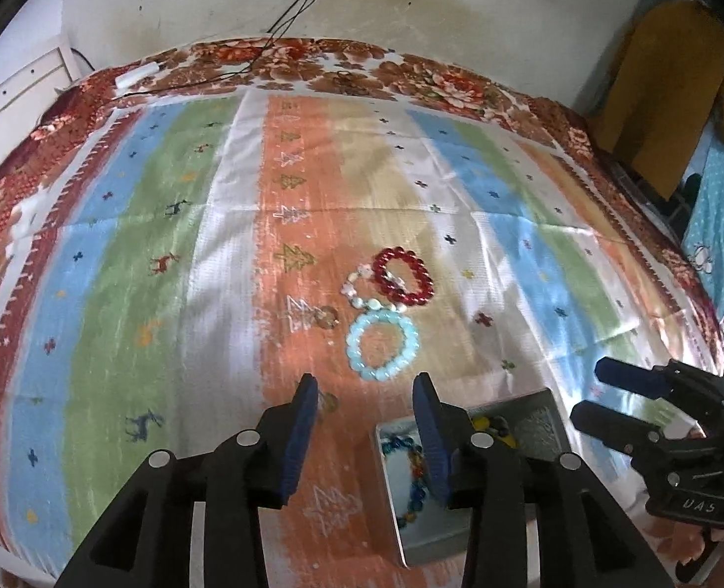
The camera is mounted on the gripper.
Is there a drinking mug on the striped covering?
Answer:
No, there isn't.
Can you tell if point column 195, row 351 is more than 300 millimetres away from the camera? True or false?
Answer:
False.
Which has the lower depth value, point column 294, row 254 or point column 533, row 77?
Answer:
In the comparison between point column 294, row 254 and point column 533, row 77, the closer to the camera is point column 294, row 254.
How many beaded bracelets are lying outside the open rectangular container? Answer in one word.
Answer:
Three
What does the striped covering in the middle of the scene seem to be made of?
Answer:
It seems to be made of woven fabric.
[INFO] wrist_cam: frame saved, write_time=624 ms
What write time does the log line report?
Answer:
624 ms
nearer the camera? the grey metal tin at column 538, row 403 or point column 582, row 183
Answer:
Of the two, the grey metal tin at column 538, row 403 and point column 582, row 183, the one nearest the camera is the grey metal tin at column 538, row 403.
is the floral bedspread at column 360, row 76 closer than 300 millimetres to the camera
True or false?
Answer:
False.
